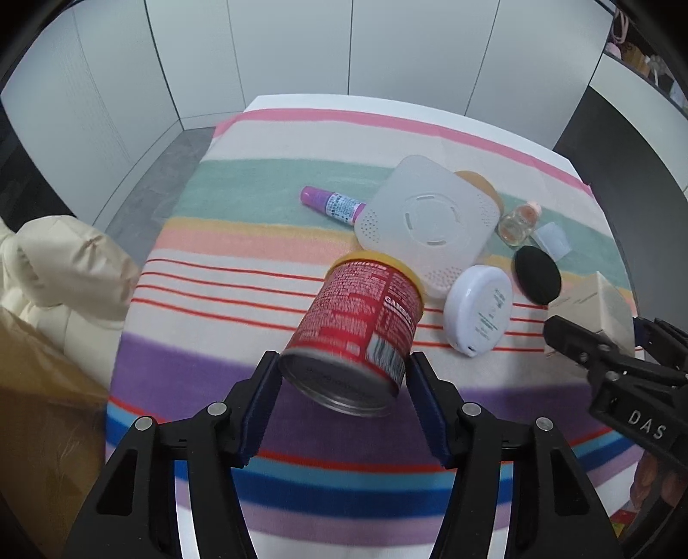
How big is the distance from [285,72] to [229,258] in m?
1.027

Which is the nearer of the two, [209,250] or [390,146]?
[209,250]

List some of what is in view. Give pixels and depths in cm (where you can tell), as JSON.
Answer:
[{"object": "cream padded jacket", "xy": [65, 275]}, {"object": "purple tube", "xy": [333, 204], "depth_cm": 19.0}, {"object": "striped cloth", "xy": [258, 258], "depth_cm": 18.3}, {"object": "yellow lid", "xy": [385, 259], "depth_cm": 12.1}, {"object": "brown box", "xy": [39, 413]}, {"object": "clear container", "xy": [426, 224]}]

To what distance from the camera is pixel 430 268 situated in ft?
0.508

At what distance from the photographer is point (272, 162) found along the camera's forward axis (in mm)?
229

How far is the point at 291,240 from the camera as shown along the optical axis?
0.190 meters

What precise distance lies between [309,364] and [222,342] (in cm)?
8.7

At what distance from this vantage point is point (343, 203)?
0.188 m

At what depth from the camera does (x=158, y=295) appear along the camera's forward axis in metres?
0.166

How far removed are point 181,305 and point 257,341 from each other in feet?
0.218

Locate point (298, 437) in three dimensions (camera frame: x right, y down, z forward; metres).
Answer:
(-0.026, 0.085, 0.135)

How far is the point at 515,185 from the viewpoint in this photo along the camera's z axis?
9.33 inches

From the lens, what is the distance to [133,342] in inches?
5.89

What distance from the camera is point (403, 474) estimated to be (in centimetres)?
12.7

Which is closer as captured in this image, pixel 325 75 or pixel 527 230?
pixel 527 230

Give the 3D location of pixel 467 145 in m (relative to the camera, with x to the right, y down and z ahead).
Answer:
(0.153, -0.178, 0.262)

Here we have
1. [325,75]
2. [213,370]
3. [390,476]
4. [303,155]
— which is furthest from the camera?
[325,75]

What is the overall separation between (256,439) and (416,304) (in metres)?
0.090
